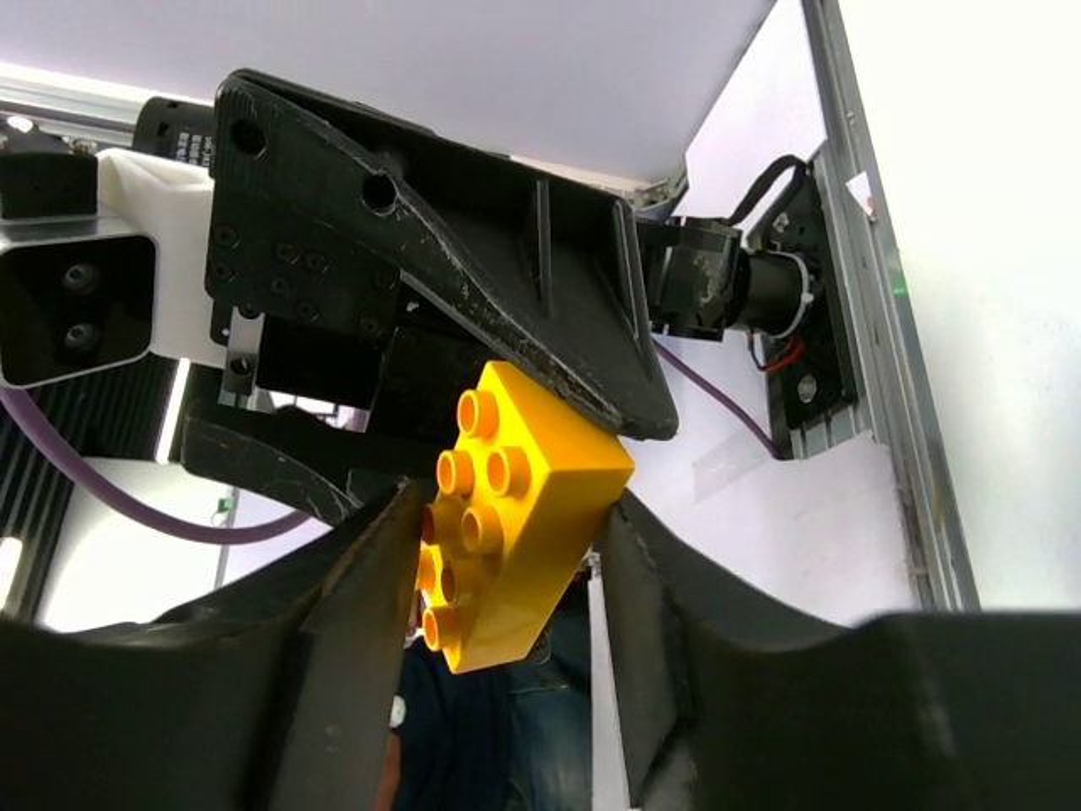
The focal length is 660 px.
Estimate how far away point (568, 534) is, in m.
0.126
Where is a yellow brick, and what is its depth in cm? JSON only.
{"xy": [531, 480], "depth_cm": 11.7}
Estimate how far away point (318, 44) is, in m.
0.664
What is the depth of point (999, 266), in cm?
34.8
